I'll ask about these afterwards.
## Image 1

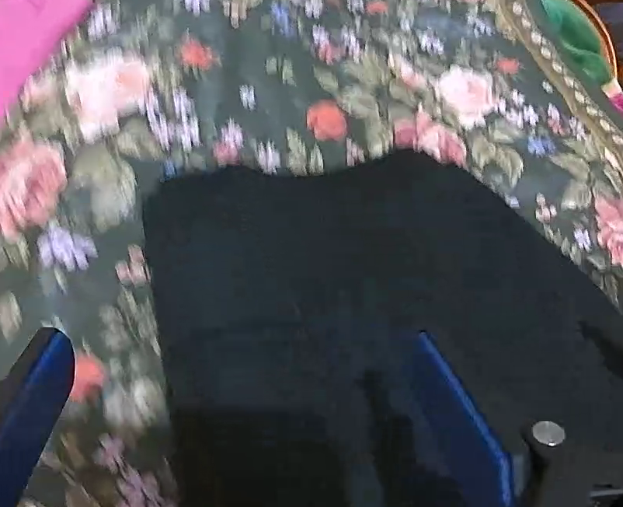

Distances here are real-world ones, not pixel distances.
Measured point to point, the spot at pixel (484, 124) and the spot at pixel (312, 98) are 14cm apart.
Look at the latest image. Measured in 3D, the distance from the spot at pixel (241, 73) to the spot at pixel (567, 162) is 24cm.
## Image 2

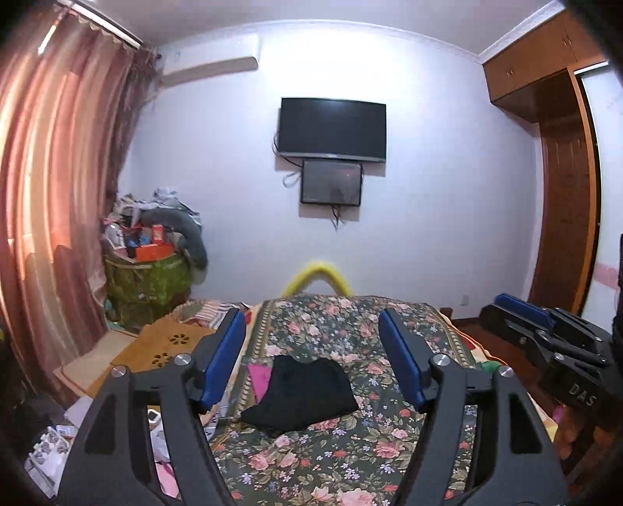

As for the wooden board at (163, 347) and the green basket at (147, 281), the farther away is the green basket.
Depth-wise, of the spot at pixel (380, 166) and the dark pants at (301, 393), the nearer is the dark pants at (301, 393).
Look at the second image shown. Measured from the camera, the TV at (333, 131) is 142cm away.
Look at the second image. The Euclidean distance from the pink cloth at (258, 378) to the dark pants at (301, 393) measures 14cm.
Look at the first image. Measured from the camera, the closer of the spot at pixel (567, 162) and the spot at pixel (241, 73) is the spot at pixel (241, 73).
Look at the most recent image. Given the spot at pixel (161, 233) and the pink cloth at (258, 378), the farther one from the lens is the spot at pixel (161, 233).
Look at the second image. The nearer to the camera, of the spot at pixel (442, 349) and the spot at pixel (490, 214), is the spot at pixel (442, 349).
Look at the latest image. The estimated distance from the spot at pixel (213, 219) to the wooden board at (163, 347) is 113cm.
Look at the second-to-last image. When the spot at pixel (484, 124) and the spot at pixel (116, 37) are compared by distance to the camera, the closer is the spot at pixel (116, 37).
